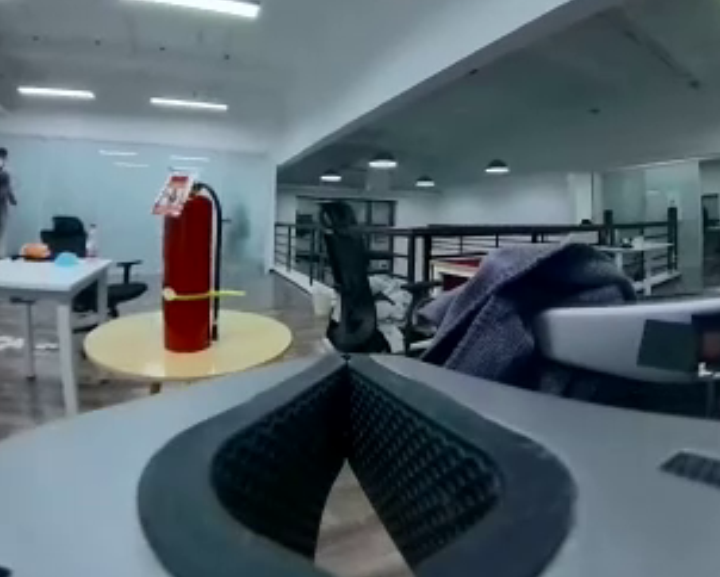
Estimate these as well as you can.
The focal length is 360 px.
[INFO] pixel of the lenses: No lenses in view
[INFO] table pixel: (x=246, y=342)
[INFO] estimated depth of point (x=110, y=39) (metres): 3.82
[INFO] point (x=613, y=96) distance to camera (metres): 4.68
